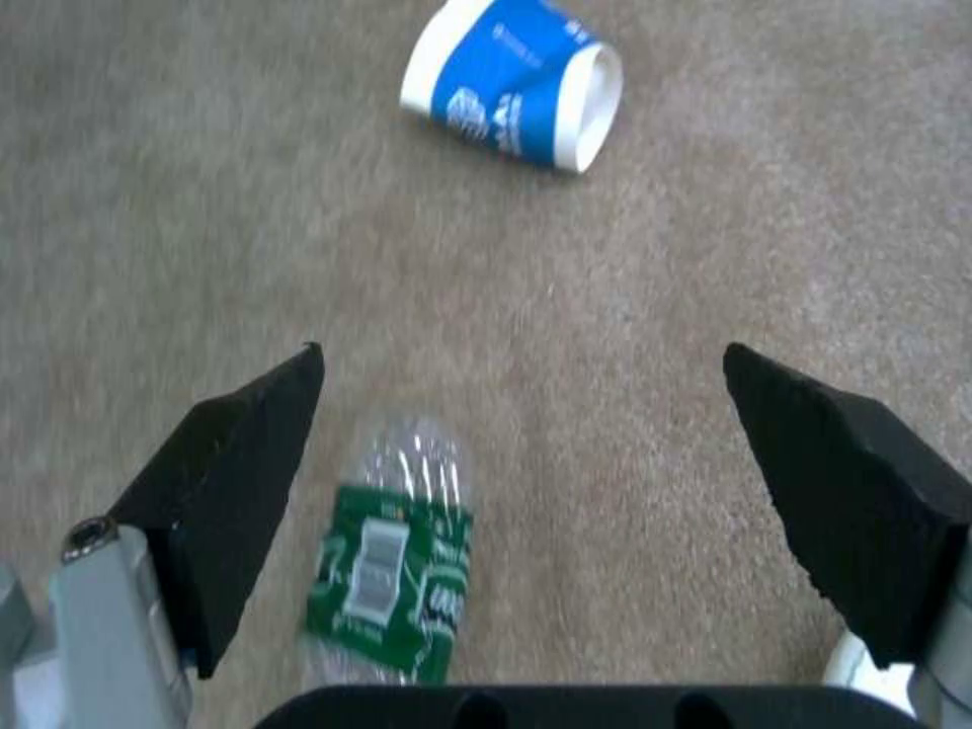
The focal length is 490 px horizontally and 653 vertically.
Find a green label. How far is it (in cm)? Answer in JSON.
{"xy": [386, 598], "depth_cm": 25.3}
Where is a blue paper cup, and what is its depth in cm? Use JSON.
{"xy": [514, 74], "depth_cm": 34.0}
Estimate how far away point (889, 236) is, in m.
0.346
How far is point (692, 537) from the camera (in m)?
0.285
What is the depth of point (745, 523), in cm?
28.6
